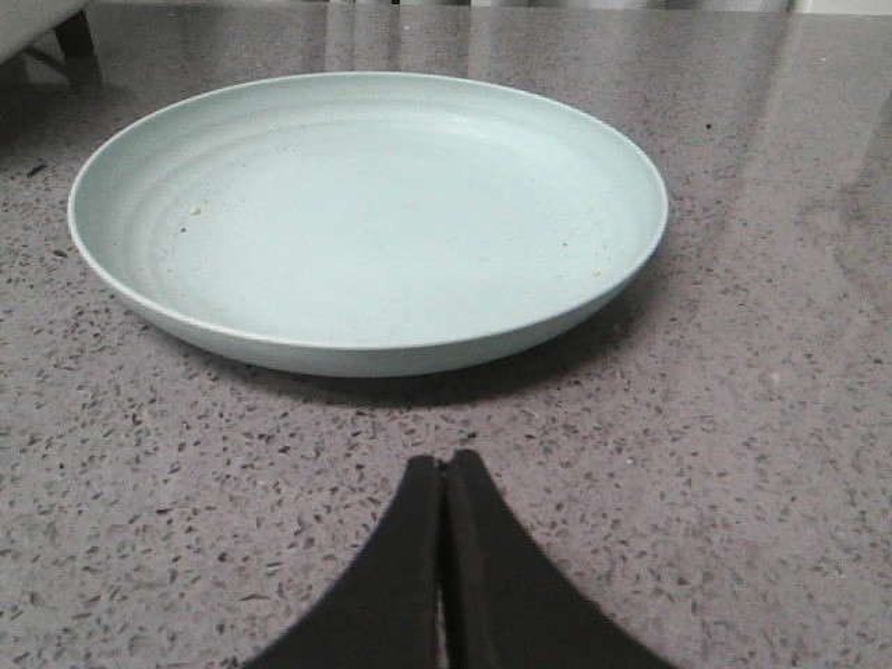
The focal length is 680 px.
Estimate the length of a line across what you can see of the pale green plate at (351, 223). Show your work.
Actual size ~ 18.4 cm
Edges: (70, 224), (665, 224)
Apparent size = 665 - 70 = 595 px
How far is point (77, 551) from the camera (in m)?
0.153
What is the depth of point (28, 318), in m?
0.217
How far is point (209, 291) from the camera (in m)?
0.225
